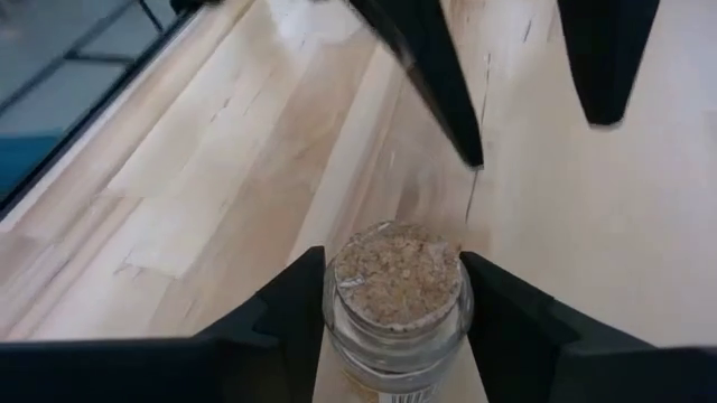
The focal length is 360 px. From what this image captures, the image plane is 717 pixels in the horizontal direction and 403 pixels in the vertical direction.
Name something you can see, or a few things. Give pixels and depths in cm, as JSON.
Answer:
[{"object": "tiny jar", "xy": [397, 293], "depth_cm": 8.2}]

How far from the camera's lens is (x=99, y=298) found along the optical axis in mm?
173

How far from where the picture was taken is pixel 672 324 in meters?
0.129

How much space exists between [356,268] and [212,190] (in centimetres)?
14.3

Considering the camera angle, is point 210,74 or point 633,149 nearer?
point 633,149

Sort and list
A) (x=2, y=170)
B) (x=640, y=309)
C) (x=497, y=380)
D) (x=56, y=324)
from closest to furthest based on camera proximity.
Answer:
(x=497, y=380) < (x=640, y=309) < (x=56, y=324) < (x=2, y=170)

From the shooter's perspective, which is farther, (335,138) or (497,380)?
(335,138)

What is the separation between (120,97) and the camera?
27.2 cm

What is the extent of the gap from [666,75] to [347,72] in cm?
18.5

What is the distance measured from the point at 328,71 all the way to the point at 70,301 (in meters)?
0.198

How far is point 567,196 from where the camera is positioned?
0.544 feet

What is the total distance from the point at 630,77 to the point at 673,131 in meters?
0.114

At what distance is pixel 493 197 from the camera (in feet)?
0.563

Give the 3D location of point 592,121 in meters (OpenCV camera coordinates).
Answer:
(0.071, -0.026, 0.111)

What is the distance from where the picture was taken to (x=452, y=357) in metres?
0.089

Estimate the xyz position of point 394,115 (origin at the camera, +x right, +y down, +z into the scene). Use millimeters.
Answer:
(20, -52, 214)

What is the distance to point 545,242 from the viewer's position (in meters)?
0.155

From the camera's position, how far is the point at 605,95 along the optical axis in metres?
0.102
